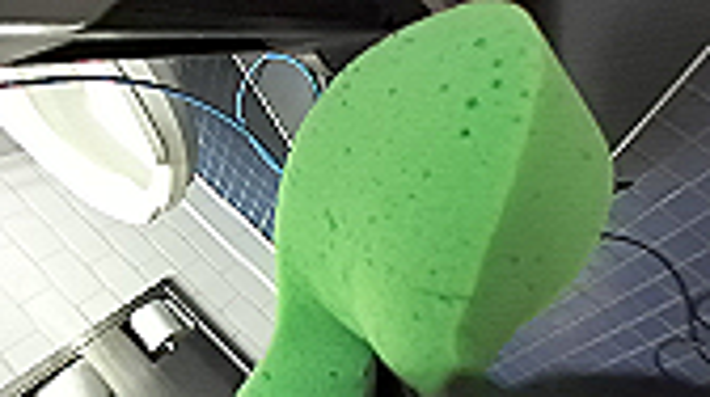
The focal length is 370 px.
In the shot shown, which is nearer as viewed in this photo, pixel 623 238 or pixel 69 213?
pixel 623 238

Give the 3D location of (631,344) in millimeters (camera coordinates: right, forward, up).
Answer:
(555, 709, -276)

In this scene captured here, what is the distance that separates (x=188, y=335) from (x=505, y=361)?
783mm

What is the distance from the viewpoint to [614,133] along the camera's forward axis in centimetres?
33.7

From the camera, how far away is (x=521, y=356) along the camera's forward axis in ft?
2.774

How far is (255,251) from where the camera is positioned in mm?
1136

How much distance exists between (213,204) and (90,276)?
37.8cm

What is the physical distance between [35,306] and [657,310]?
131.6 centimetres

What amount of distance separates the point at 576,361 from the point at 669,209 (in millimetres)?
390

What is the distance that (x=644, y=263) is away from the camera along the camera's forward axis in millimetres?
632

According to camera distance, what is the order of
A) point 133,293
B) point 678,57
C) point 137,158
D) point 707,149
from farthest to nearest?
1. point 133,293
2. point 137,158
3. point 707,149
4. point 678,57

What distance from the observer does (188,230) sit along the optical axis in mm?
1108

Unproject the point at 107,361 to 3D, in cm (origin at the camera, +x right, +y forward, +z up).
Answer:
(-54.9, 84.8, -36.9)

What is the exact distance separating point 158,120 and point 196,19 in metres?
0.467

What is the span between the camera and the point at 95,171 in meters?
0.708

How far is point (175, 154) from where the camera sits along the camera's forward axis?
58.3cm

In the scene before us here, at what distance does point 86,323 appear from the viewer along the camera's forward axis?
88.8 cm

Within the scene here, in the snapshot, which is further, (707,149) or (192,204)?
(192,204)

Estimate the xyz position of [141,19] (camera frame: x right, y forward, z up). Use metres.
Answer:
(-0.068, 0.122, 0.061)

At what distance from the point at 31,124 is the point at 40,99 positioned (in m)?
0.054

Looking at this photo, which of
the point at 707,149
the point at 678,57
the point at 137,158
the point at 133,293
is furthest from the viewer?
the point at 133,293

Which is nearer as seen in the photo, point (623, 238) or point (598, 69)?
point (598, 69)

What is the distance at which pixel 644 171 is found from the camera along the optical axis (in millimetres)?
569
